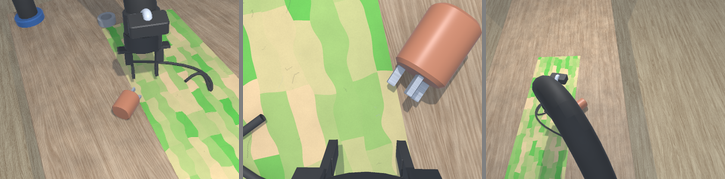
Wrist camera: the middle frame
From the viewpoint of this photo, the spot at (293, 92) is 16.9 cm away.
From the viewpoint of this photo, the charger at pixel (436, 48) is 12.9 cm away.
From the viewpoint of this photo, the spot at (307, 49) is 16.5 cm away.
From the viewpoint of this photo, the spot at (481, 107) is 17.3 cm away.
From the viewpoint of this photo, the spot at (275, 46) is 16.5 cm away.
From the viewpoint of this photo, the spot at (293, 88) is 16.8 cm away.
